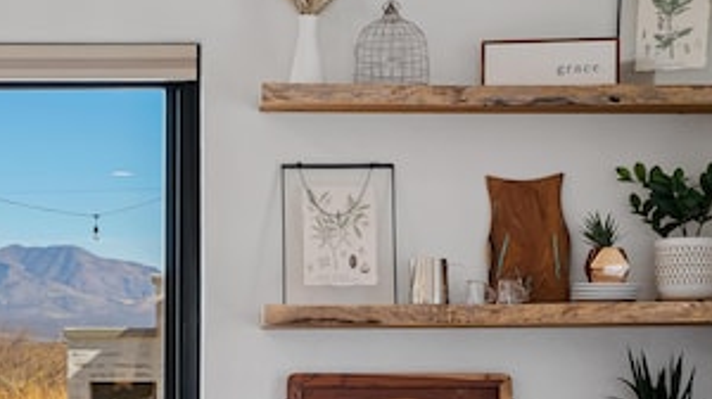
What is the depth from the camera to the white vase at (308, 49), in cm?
463.7
